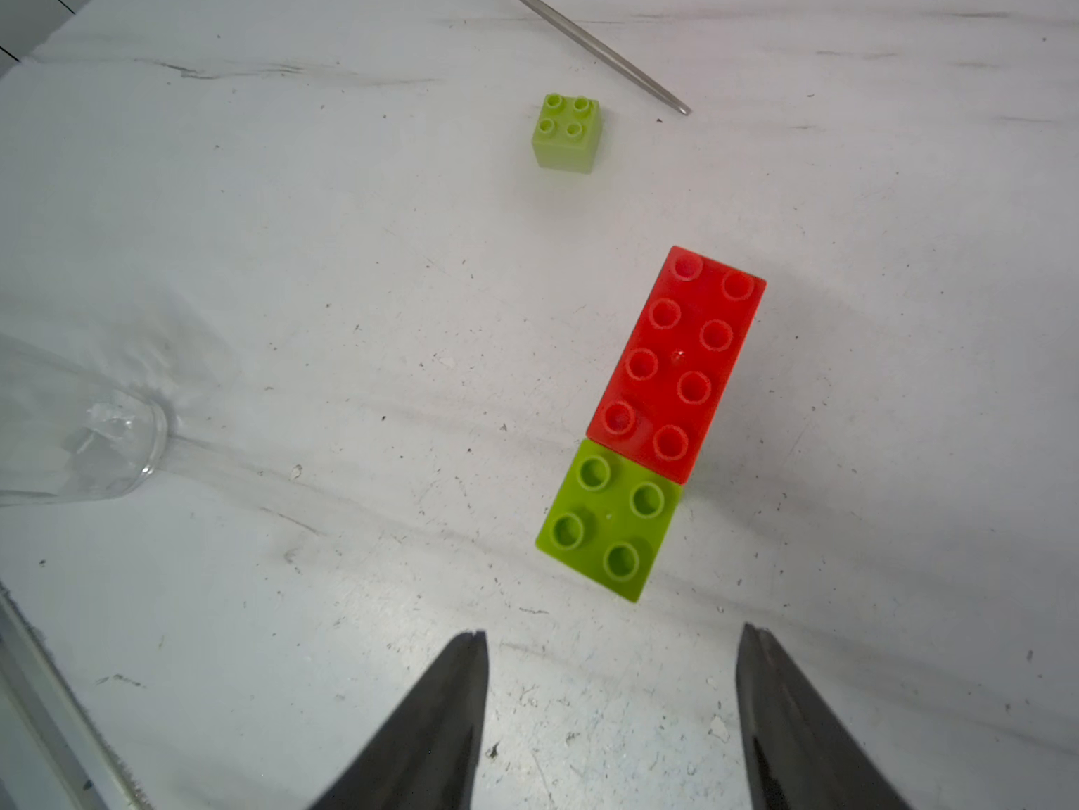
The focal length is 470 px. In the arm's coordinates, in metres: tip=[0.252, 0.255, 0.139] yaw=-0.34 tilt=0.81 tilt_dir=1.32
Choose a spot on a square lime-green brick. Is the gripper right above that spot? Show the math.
Square lime-green brick: pixel (613, 523)
Going straight down, the gripper lands at: (638, 610)
Error right in the image ≈ -0.002 m
Error up in the image ≈ 0.027 m
Image right, in the arm's axes = (cos(yaw), sin(yaw)) = (cos(-0.34), sin(-0.34)) = (0.943, -0.333)
Image up, in the arm's axes = (-sin(yaw), cos(yaw)) = (0.333, 0.943)
Move = error right × image right + error up × image up = -0.002 × (0.943, -0.333) + 0.027 × (0.333, 0.943) = (0.007, 0.026) m
New position = tip + move = (0.252, 0.255) + (0.007, 0.026) = (0.259, 0.281) m
Distance to move = √(0.007² + 0.026²) = 0.027 m
Lined up (within 0.02 m)? 0.027 ≥ 0.02, so no
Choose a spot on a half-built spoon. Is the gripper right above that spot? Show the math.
Half-built spoon: pixel (674, 364)
Going straight down, the gripper lands at: (638, 610)
Error right in the image ≈ 0.015 m
Error up in the image ≈ 0.069 m
Image right, in the arm's axes = (cos(yaw), sin(yaw)) = (cos(-0.34), sin(-0.34)) = (0.943, -0.333)
Image up, in the arm's axes = (-sin(yaw), cos(yaw)) = (0.333, 0.943)
Move = error right × image right + error up × image up = 0.015 × (0.943, -0.333) + 0.069 × (0.333, 0.943) = (0.037, 0.060) m
New position = tip + move = (0.252, 0.255) + (0.037, 0.060) = (0.289, 0.315) m
Distance to move = √(0.037² + 0.060²) = 0.070 m
Lined up (within 0.02 m)? 0.070 ≥ 0.02, so no
